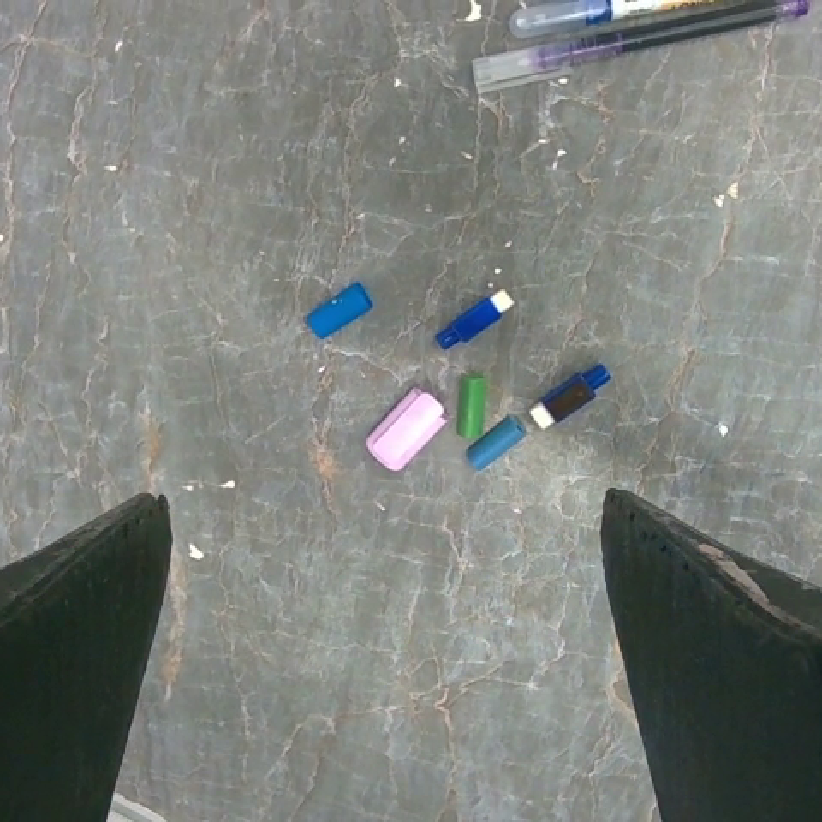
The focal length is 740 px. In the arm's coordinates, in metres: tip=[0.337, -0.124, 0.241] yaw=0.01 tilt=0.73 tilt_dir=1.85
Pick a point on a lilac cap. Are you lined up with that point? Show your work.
Lilac cap: pixel (413, 423)
Where the gripper would land if lowered vertically: (492, 365)
Error right in the picture ≈ -0.036 m
Error up in the picture ≈ -0.028 m
Picture right, in the arm's axes = (cos(yaw), sin(yaw)) = (cos(0.01), sin(0.01)) = (1.000, 0.010)
Picture up, in the arm's axes = (-sin(yaw), cos(yaw)) = (-0.010, 1.000)
Move = error right · picture right + error up · picture up = -0.036 · (1.000, 0.010) + (-0.028) · (-0.010, 1.000) = (-0.036, -0.028) m
New position = tip + move = (0.337, -0.124) + (-0.036, -0.028) = (0.301, -0.152) m
Length of the move = √((-0.036)² + (-0.028)²) = 0.046 m
Lined up (within 0.02 m)? 0.046 ≥ 0.02, so no
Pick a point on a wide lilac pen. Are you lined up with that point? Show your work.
Wide lilac pen: pixel (533, 64)
Where the gripper would land if lowered vertically: (492, 365)
Error right in the picture ≈ 0.016 m
Error up in the picture ≈ 0.137 m
Picture right, in the arm's axes = (cos(yaw), sin(yaw)) = (cos(0.01), sin(0.01)) = (1.000, 0.010)
Picture up, in the arm's axes = (-sin(yaw), cos(yaw)) = (-0.010, 1.000)
Move = error right · picture right + error up · picture up = 0.016 · (1.000, 0.010) + 0.137 · (-0.010, 1.000) = (0.015, 0.137) m
New position = tip + move = (0.337, -0.124) + (0.015, 0.137) = (0.352, 0.013) m
Length of the move = √(0.015² + 0.137²) = 0.138 m
Lined up (within 0.02 m)? 0.138 ≥ 0.02, so no
